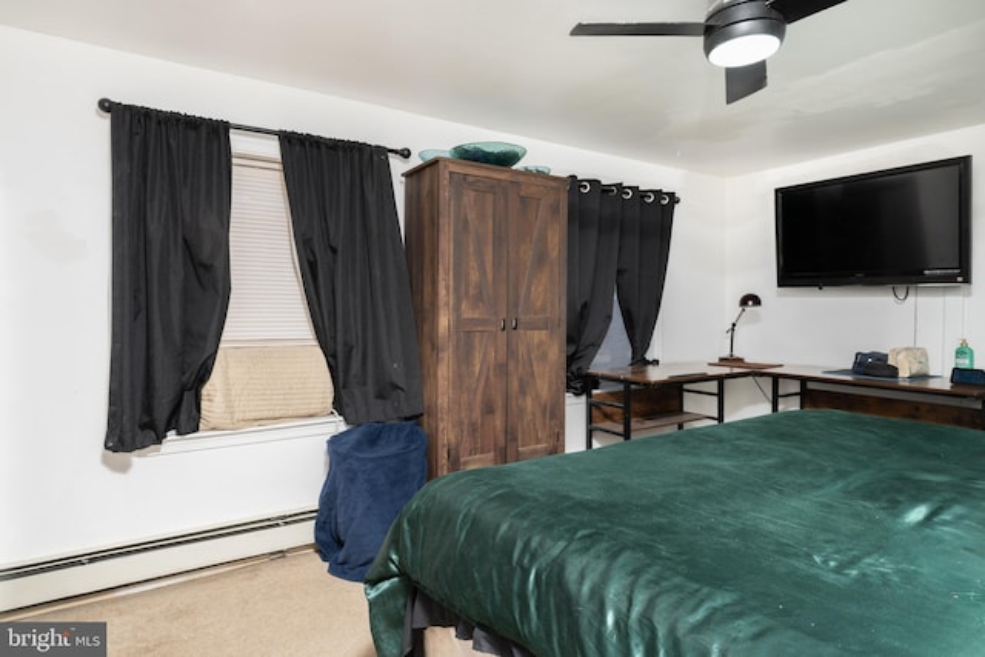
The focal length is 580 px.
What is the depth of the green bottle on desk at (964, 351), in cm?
353.3
